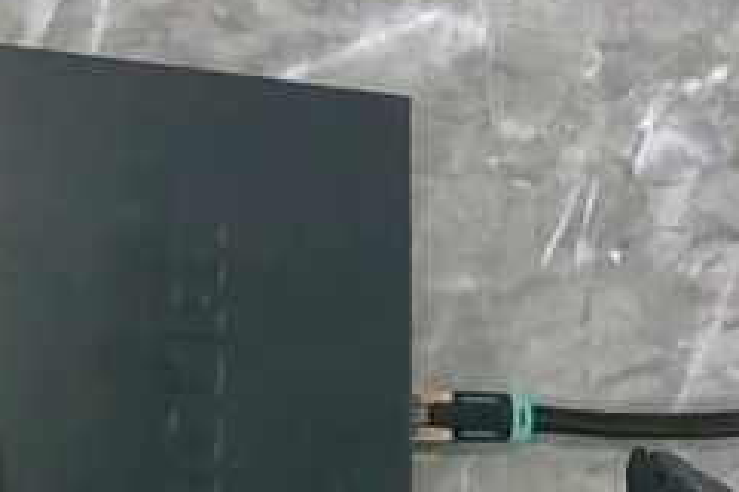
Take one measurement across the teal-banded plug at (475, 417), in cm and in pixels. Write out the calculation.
Real span ≈ 3.0 cm
Edges: (413, 417), (532, 417)
Span in pixels = 532 - 413 = 119 px
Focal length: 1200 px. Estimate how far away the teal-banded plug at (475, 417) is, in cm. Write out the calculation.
Depth = focal length * real span / span in pixels = 1200 * 3.0 / 119 = 30.3 cm
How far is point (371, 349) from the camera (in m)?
0.266
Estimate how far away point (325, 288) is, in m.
0.264
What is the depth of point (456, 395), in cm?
28.4
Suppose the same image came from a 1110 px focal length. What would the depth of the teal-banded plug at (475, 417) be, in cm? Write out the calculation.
Depth = focal length * real span / span in pixels = 1110 * 3.0 / 119 = 28.0 cm
